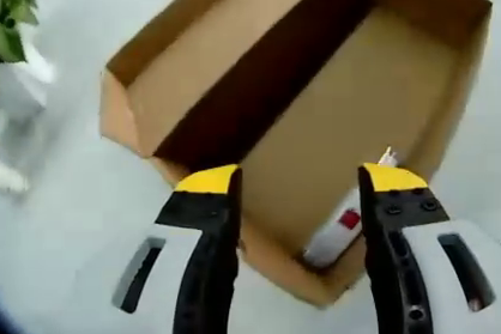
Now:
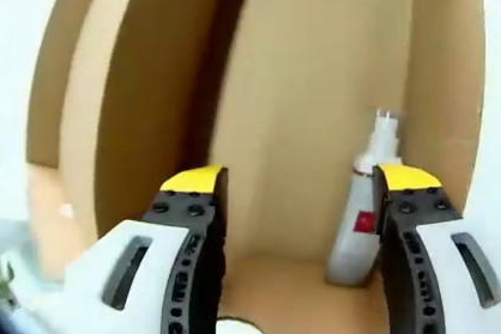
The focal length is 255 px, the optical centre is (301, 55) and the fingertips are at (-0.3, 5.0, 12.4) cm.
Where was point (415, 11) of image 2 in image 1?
[436, 106]
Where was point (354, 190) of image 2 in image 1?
[350, 195]
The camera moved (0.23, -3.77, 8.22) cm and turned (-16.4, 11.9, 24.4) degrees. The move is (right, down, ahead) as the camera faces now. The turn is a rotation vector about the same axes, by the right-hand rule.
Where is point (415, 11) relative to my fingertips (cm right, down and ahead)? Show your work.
Same point in image 1: (436, 106)
Lens distortion: too large to triangulate
Estimated depth ≈ 17.5 cm
Right of the camera ≈ 8.5 cm
Down from the camera ≈ -3.3 cm
Offset = (right, down, depth) − fingertips = (8.5, -3.3, 17.5) − (-0.3, 5.0, 12.4) = (8.8, -8.3, 5.1) cm
Between the fingers? no
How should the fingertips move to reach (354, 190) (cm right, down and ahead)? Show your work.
Same point in image 1: (350, 195)
Lens distortion: large, but it has little effect on this depth
With the camera's turn undone = (350, 195) rotated by (16.4, -11.9, -24.4) degrees = (328, 92)
Shift in y = 92 − 190 = -98 px
Pixels from centre = 92 − 55 = 37 px
Depth = (focal length × move down − pixels from centre × move ahead) / shift = (255 × (-3.77) − 37 × 8.22) / (-98) = (-961.35 − 304.14) / (-98) = -1265.49 / (-98) = 12.9 cm
Right of the camera ≈ 3.0 cm
Down from the camera ≈ 7.8 cm
Offset = (right, down, depth) − fingertips = (3.0, 7.8, 12.9) − (-0.3, 5.0, 12.4) = (3.3, 2.8, 0.5) cm
Between the fingers? no
